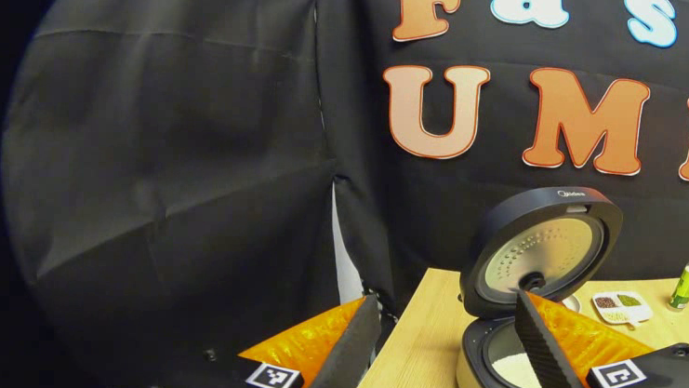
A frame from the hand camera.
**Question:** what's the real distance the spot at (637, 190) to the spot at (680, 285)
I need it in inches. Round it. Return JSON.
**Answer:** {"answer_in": 14}

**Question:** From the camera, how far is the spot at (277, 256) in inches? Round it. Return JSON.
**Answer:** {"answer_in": 33}

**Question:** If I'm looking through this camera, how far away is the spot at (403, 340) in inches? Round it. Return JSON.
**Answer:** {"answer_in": 22}

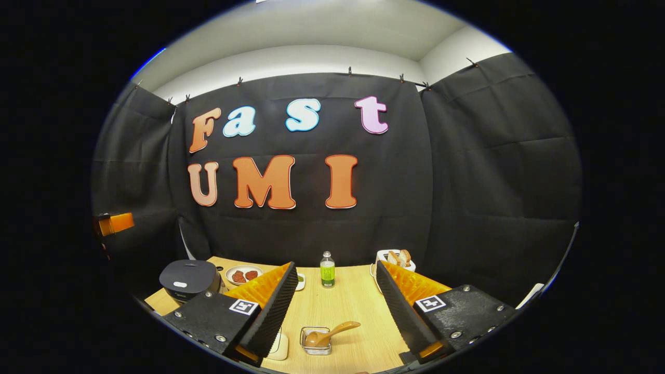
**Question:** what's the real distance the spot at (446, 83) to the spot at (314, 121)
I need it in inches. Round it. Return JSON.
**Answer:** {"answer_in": 37}

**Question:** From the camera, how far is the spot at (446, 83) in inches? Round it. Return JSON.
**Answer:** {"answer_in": 26}

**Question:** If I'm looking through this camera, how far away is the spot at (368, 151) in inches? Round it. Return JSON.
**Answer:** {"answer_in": 35}

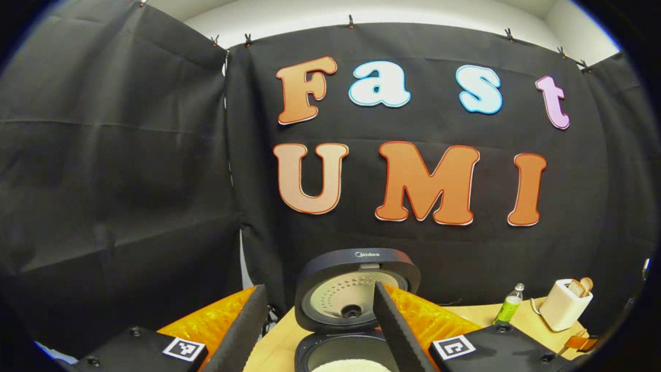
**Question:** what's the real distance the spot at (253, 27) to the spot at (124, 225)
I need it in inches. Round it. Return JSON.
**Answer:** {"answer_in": 50}

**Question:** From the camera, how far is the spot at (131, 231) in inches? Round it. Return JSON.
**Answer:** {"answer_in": 20}

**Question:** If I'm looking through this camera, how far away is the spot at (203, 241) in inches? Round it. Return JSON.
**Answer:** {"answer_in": 31}

